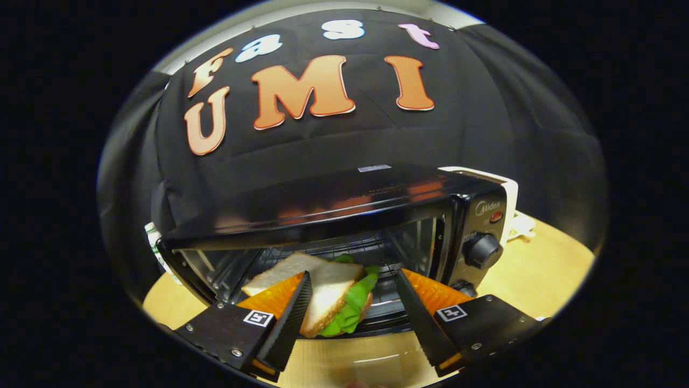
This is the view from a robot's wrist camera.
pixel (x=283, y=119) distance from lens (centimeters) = 46.7
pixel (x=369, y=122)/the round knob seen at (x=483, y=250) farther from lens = pixel (x=369, y=122)
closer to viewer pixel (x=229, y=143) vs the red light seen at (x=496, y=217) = red light seen at (x=496, y=217)
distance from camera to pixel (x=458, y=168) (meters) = 0.324
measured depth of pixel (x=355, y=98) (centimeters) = 46.5
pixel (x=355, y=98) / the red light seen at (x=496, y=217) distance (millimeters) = 536
